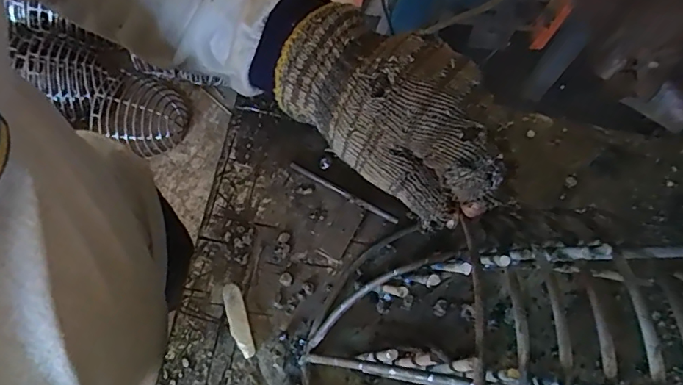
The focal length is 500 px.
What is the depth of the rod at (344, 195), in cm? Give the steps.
Opposite edges: (289, 165), (397, 222)
Actual span across the line of sight ~ 8.7 cm
Span in pixels = sqrt((397 - 289)**2 + (222 - 165)**2) = 122 px
Distance from the camera = focal length * actual span / span in pixels = 500 * 8.7 / 122 = 35.7 cm
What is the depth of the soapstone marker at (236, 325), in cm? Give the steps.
Opposite edges: (229, 282), (247, 359)
Actual span across the line of sight ~ 5.1 cm
Span in pixels = sqrt((247 - 229)**2 + (359 - 282)**2) = 79 px
Distance from the camera = focal length * actual span / span in pixels = 500 * 5.1 / 79 = 32.3 cm
